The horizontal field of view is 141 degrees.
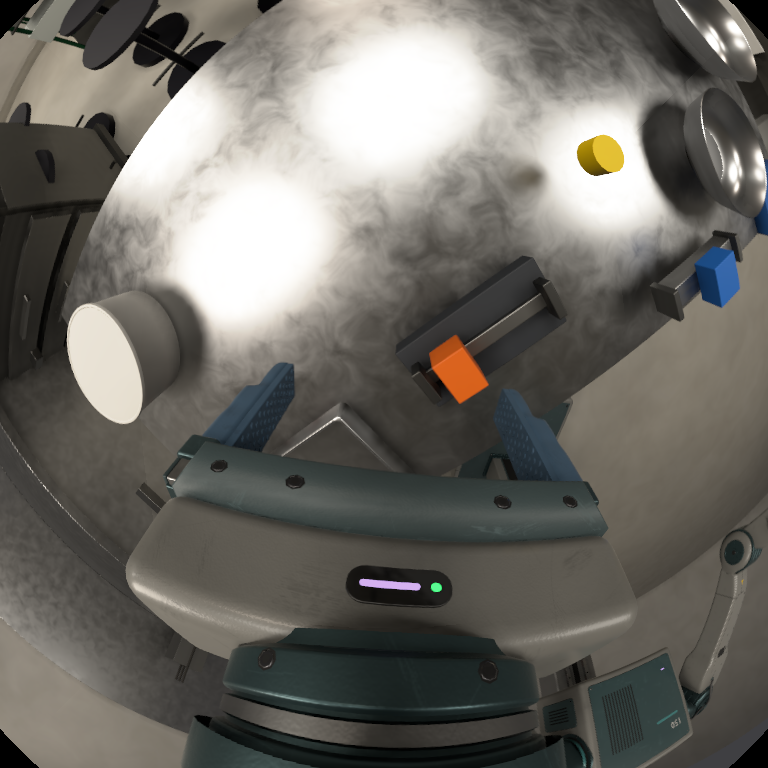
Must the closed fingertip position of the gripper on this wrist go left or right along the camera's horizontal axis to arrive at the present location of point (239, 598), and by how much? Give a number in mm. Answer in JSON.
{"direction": "left", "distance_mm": 32}

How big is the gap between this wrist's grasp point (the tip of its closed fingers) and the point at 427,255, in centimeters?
37.4

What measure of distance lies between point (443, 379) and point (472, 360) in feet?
0.154

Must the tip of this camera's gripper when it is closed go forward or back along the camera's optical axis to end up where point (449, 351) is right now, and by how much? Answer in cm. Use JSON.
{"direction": "forward", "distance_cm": 24.8}

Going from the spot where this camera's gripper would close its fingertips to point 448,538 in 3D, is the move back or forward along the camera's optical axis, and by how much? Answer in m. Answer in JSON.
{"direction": "back", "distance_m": 0.104}

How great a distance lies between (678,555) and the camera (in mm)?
2336

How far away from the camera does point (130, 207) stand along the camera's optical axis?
1.390 ft

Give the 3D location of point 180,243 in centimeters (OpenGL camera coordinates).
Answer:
(-39.0, 26.9, -46.5)

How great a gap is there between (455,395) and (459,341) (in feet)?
0.246

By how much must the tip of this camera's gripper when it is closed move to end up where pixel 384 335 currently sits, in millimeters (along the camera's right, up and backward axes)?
(-6, 88, -369)

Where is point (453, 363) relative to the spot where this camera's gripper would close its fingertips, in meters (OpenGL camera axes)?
(0.085, 0.031, -0.240)

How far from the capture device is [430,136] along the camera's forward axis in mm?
376

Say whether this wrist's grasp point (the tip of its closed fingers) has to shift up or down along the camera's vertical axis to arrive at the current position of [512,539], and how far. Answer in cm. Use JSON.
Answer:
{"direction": "down", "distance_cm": 3.1}

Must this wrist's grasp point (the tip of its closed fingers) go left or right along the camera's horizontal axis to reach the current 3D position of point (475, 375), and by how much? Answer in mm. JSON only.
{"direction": "right", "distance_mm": 117}

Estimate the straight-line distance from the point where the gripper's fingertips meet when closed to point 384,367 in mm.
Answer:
397

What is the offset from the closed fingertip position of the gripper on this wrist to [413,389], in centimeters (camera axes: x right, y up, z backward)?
(4.8, -0.6, -41.2)

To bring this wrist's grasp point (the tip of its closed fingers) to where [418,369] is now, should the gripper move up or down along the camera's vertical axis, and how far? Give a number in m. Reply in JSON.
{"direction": "up", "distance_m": 0.025}

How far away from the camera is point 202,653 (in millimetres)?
1166

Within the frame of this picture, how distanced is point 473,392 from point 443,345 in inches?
3.17

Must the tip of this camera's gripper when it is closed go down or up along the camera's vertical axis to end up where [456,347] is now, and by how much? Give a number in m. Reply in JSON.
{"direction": "up", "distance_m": 0.053}
